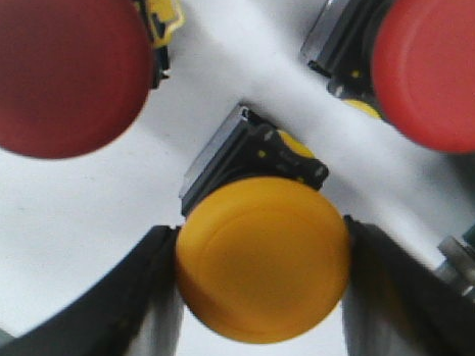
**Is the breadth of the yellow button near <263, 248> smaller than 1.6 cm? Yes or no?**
No.

